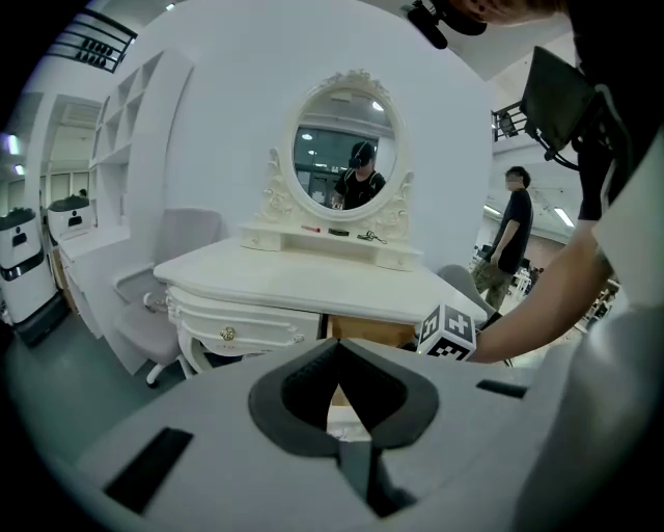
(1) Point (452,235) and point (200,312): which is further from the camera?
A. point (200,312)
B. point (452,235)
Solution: B.
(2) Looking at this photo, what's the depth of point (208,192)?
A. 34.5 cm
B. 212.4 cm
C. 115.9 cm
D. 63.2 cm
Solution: D.
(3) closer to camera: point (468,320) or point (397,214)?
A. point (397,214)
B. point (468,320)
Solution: B.
